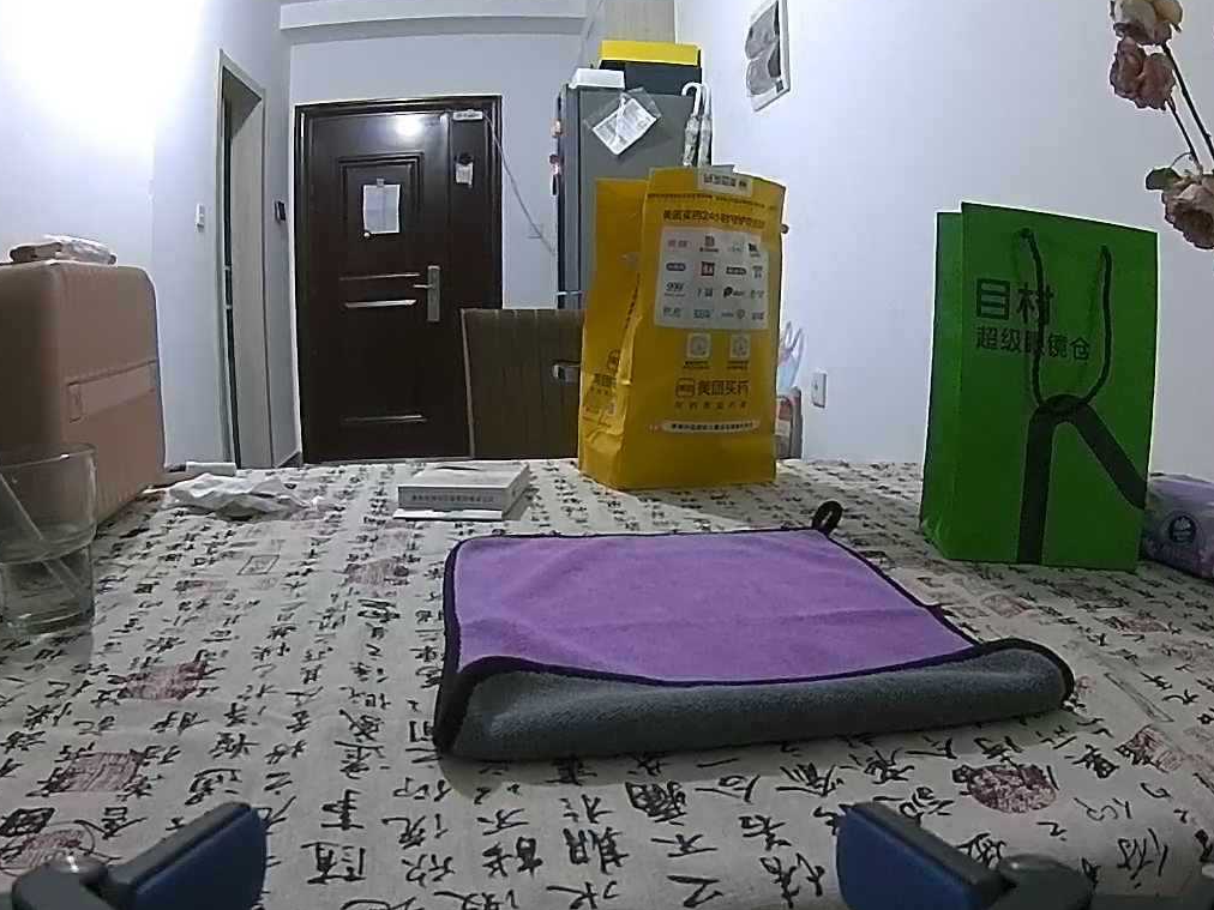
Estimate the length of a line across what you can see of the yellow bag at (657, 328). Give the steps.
True size: about 19.1 cm
Endpoints: (585, 326), (778, 332)
Apparent size = sqrt((778 - 585)^2 + (332 - 326)^2) = 193 px
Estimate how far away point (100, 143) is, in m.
2.518
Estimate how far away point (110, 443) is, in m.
0.704
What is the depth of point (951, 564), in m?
0.618
